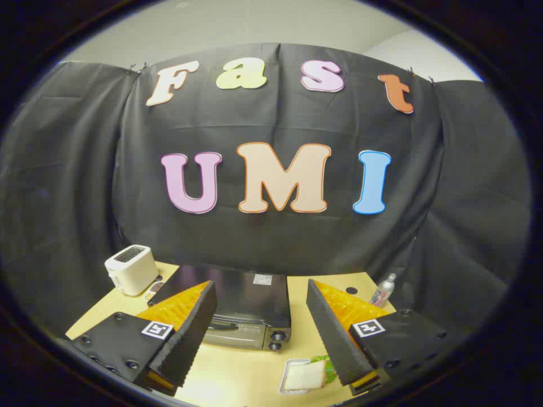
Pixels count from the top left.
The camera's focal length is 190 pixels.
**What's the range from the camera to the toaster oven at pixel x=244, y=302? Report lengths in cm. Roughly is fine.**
37 cm.

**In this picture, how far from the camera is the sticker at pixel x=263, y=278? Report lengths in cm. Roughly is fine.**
48 cm.

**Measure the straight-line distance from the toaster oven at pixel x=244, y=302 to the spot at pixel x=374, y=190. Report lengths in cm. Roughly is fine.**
68 cm.

